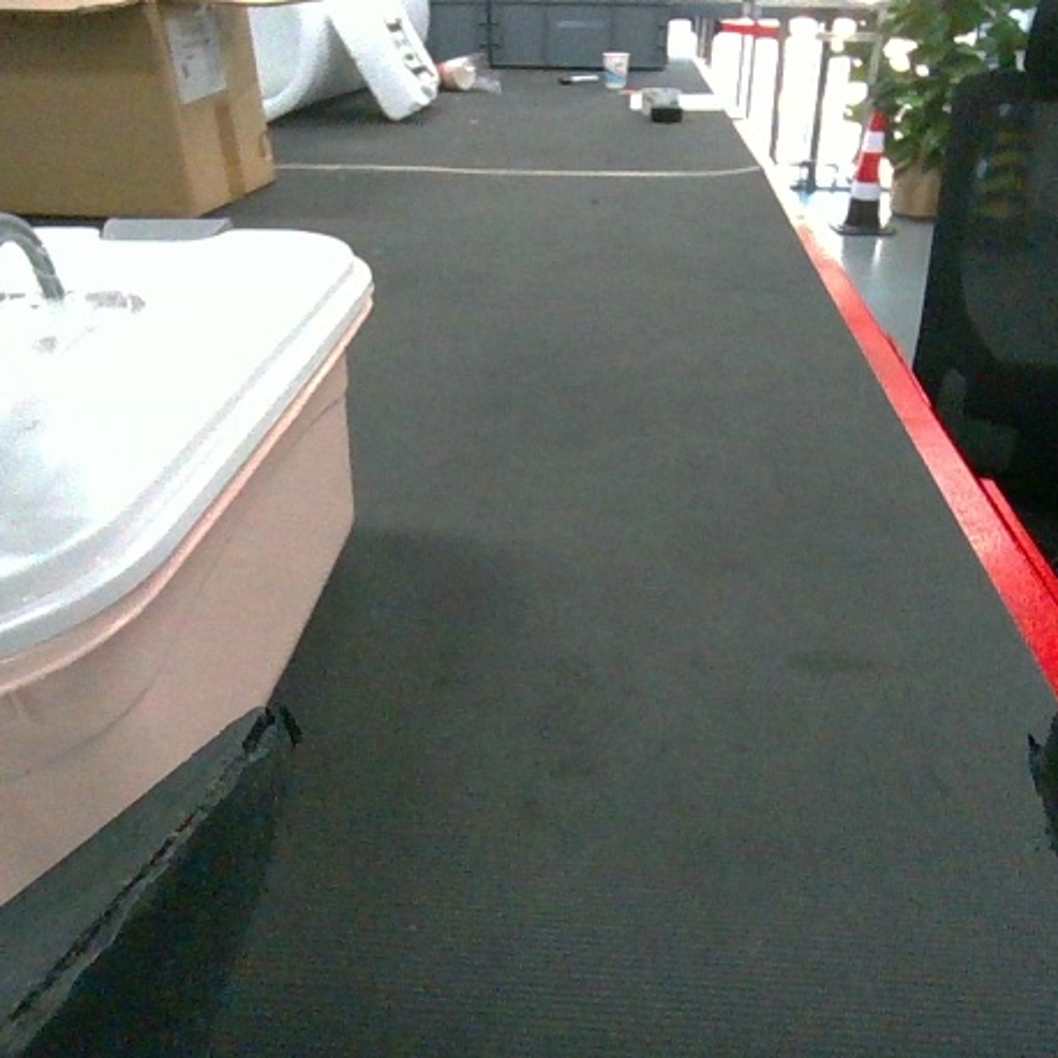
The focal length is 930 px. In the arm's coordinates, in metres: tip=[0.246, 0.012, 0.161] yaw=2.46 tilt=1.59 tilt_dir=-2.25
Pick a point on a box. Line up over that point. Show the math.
Box: pixel (75, 643)
Going straight down, the gripper lands: below the picture
Gap right in the picture: about -0.134 m
Gap up in the picture: about 0.108 m
Picture right, in the arm's axes = (cos(yaw), sin(yaw)) = (cos(2.46), sin(2.46)) = (-0.777, 0.630)
Picture up, in the arm's axes = (-sin(yaw), cos(yaw)) = (-0.630, -0.777)
Move = gap right * picture right + gap up * picture up = -0.134 * (-0.777, 0.630) + 0.108 * (-0.630, -0.777) = (0.036, -0.168) m
New position = tip + move = (0.246, 0.012) + (0.036, -0.168) = (0.282, -0.156) m
Distance to move = sqrt(0.036^2 + (-0.168)^2) = 0.172 m
Lined up before the move (within 0.02 m)? 0.172 >= 0.02, so no
